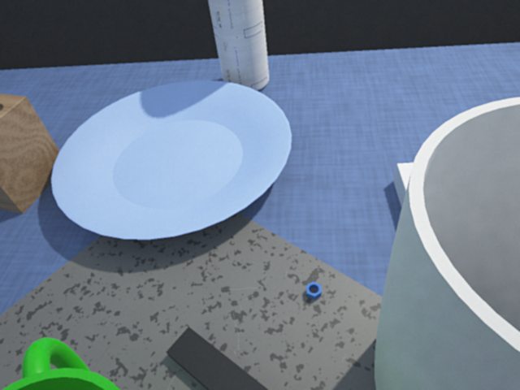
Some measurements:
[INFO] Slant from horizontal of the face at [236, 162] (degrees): 0
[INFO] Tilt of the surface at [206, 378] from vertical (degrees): 90
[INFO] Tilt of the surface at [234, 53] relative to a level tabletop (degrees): 90
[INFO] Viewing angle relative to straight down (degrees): 44
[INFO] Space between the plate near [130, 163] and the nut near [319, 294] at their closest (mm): 73
